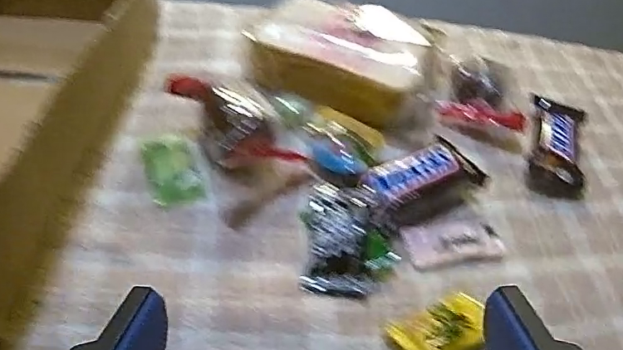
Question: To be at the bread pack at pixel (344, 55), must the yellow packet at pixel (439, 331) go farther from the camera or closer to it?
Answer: farther

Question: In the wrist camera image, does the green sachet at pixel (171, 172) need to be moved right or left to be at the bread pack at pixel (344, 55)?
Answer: right

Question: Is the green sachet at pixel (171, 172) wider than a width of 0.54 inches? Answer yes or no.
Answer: yes

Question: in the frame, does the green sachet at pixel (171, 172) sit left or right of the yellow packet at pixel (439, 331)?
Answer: left

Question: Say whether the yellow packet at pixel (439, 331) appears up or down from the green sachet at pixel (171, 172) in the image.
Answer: down

